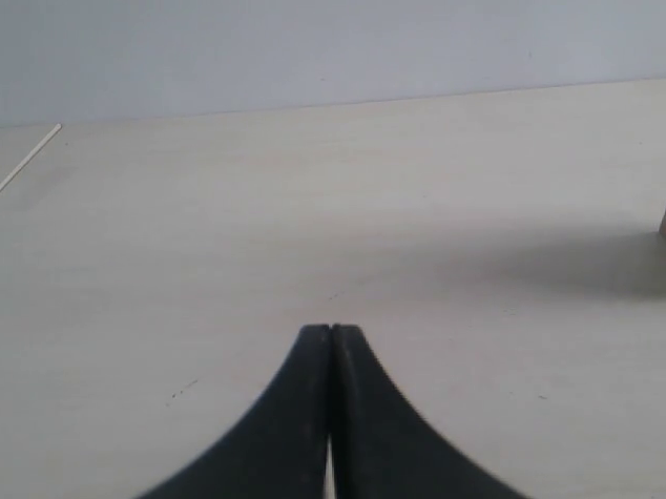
**Question:** Pixel (437,58) vs pixel (603,240), which is nearer the lens?
**Answer:** pixel (603,240)

**Question:** From where this photo was taken, how far away is pixel (45,65)?
**Answer:** roughly 63.4 centimeters

**Question:** Guess how far pixel (109,102) is from the lens.
**Answer:** roughly 66.5 centimeters

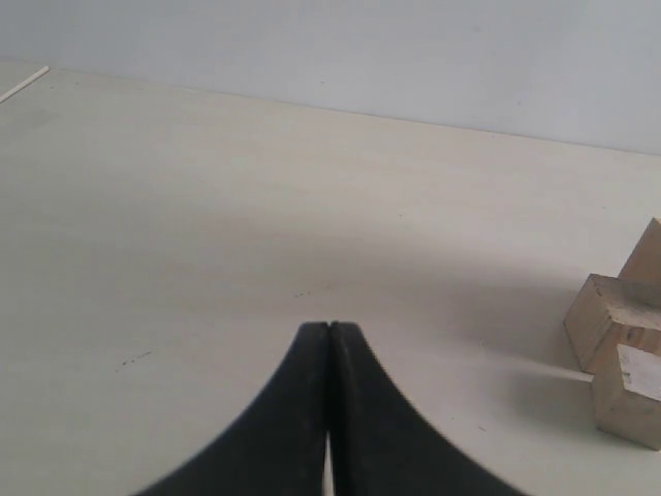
**Question:** Pixel (142,91) vs pixel (79,265), which is nearer the lens?
**Answer:** pixel (79,265)

**Question:** From where this photo was taken, how far away is pixel (410,362)?
**Answer:** roughly 34.4 centimeters

**Question:** Guess how far pixel (207,162) is from the lens.
**Answer:** roughly 53.0 centimeters

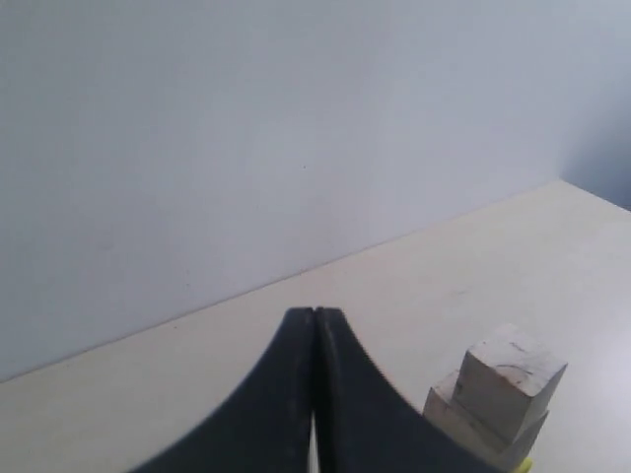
**Question:** Pixel (66,151) vs pixel (170,232), which is nearer the lens?
**Answer:** pixel (66,151)

**Question:** From where this photo was taken, how far away is pixel (499,181)?
**Answer:** roughly 86.7 centimeters

**Question:** Guess how far pixel (503,394) is from the lens.
**Answer:** roughly 25.8 centimeters

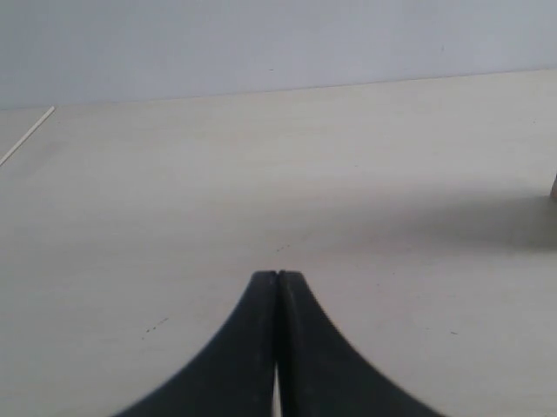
**Question:** Pixel (465,146) vs pixel (332,370), which is nearer the lens?
**Answer:** pixel (332,370)

**Question:** From where this photo was taken, how far away is pixel (150,17)?
**Answer:** roughly 61.0 centimeters

**Question:** Guess how far pixel (182,59) is from the lens.
**Answer:** roughly 64.7 centimeters

